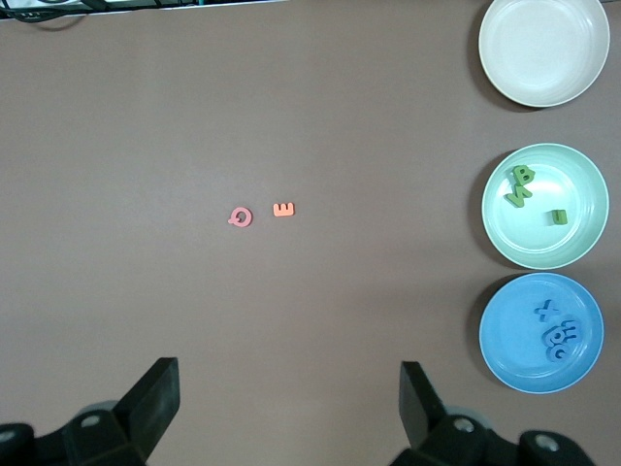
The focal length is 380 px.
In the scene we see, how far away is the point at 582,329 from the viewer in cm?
60.7

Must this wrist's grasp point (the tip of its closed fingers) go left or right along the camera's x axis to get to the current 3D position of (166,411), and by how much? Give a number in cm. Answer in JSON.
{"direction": "left", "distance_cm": 4.4}

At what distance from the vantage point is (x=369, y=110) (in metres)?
0.611

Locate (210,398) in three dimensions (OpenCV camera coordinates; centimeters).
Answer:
(-17.6, 27.5, 63.8)

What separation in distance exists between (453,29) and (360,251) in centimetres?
39.0

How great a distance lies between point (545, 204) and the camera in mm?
609

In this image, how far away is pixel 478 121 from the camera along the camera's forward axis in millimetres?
609

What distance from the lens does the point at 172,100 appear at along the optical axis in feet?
2.019

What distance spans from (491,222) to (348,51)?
361 mm

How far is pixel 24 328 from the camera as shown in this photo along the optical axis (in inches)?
25.09

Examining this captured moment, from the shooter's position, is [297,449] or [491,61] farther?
[297,449]

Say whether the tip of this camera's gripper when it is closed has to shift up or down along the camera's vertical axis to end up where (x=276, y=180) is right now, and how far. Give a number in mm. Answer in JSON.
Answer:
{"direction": "up", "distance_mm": 156}

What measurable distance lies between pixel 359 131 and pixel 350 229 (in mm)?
160

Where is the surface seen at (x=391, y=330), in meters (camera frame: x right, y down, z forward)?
(0.130, 0.156, 0.628)

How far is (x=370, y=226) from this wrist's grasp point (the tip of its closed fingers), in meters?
0.474

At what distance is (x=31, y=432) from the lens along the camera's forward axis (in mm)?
101

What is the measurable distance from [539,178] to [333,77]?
0.373 metres

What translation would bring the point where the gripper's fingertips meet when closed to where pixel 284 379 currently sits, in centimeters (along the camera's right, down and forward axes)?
(-3.8, 17.8, 47.0)

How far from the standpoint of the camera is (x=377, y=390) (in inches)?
24.90

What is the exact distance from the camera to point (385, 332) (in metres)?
0.628

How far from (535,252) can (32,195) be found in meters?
0.841

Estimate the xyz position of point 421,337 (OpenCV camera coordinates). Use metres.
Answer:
(0.181, 0.167, 0.627)

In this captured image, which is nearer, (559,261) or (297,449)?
(559,261)

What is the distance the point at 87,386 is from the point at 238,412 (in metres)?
0.263
